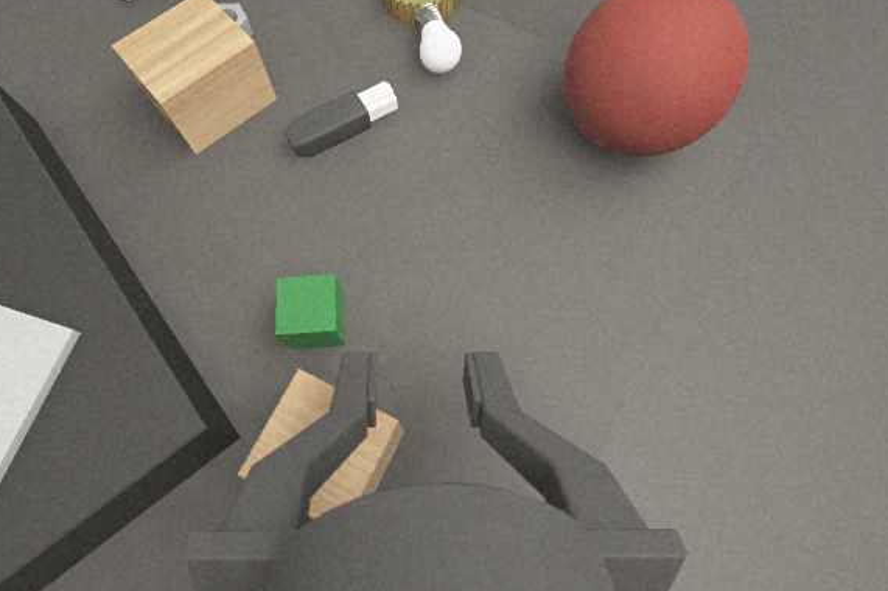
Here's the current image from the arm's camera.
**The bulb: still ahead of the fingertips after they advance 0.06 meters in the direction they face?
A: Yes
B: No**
A

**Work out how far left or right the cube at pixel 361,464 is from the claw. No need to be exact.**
0.02 meters left

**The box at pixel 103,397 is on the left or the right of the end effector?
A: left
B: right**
A

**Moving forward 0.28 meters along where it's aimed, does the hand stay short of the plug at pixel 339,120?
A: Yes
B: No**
B

